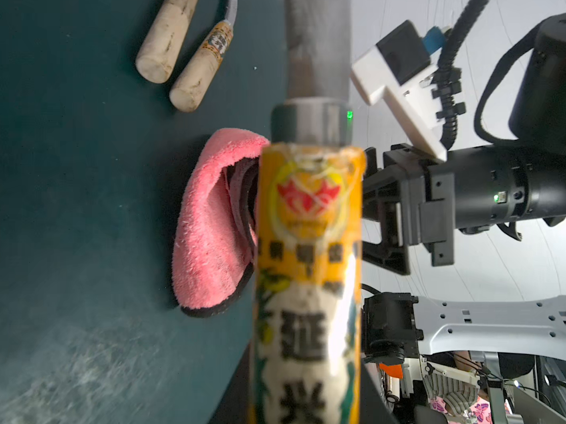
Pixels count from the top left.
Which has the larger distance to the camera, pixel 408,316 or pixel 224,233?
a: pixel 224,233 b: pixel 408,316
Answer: b: pixel 408,316
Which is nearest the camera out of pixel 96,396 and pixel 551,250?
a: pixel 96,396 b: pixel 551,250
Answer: a: pixel 96,396
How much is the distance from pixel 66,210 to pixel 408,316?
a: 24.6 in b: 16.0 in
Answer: b: 16.0 in
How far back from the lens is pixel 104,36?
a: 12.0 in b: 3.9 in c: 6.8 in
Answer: c: 6.8 in
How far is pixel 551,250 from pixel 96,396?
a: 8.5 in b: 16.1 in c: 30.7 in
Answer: c: 30.7 in
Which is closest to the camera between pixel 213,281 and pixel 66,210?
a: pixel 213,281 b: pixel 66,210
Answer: b: pixel 66,210
